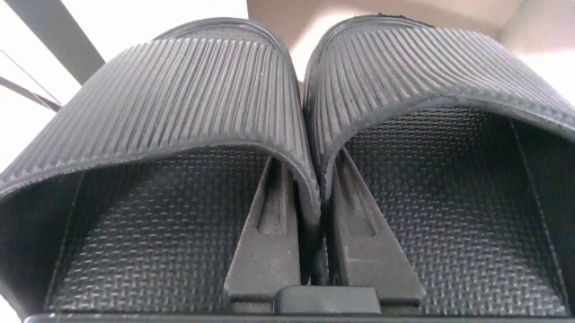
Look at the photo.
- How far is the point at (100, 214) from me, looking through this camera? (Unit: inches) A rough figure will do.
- About 4 in.
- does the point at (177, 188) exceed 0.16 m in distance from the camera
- No.
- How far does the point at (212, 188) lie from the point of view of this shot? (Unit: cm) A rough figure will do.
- About 11 cm.
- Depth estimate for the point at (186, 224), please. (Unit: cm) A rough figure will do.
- About 11 cm.
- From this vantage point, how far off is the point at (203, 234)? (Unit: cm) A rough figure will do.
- About 10 cm.
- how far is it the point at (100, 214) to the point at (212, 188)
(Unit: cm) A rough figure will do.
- About 4 cm.
